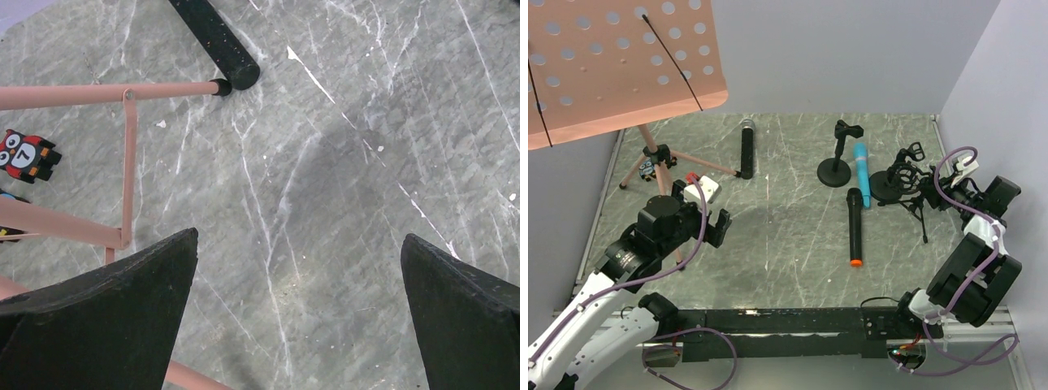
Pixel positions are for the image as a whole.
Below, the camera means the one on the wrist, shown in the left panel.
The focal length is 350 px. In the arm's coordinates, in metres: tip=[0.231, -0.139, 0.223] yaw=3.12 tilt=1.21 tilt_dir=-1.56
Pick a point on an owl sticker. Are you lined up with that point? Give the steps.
Owl sticker: at (24, 157)
Where the gripper would land if it went straight down: (325, 281)
Offset right in the picture ≈ -0.351 m
Offset up in the picture ≈ 0.136 m
Picture right, in the arm's axes = (cos(yaw), sin(yaw)) = (cos(3.12), sin(3.12)) = (-1.000, 0.022)
Picture up, in the arm's axes = (-sin(yaw), cos(yaw)) = (-0.022, -1.000)
Move = offset right · picture right + offset up · picture up = -0.351 · (-1.000, 0.022) + 0.136 · (-0.022, -1.000) = (0.348, -0.144) m
Goal = tip + move = (0.231, -0.139) + (0.348, -0.144) = (0.579, -0.283) m
Length of the move = √(0.348² + (-0.144)²) = 0.377 m
Lined up (within 0.02 m)? 0.377 ≥ 0.02, so no
